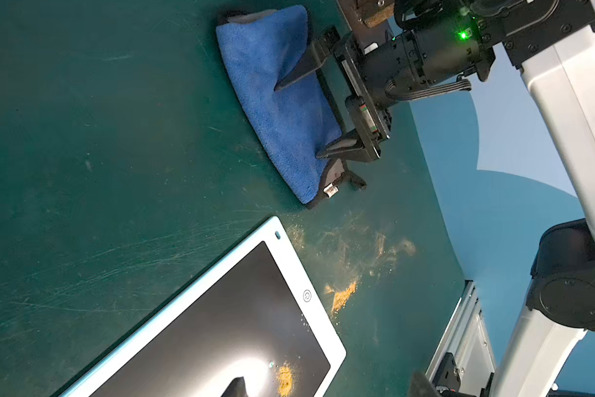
Taken left-right from the claw, the tablet at <248, 323> is located 0.075m left.
The approach-axis offset between the TCP and the tablet at <248, 323> is 0.155m.
The left/right gap between the gripper fingers and the cloth at <291, 117> measures 0.042m left.
Along the gripper's pointing direction, the cloth at <291, 117> lies ahead of the fingertips by 0.290m.
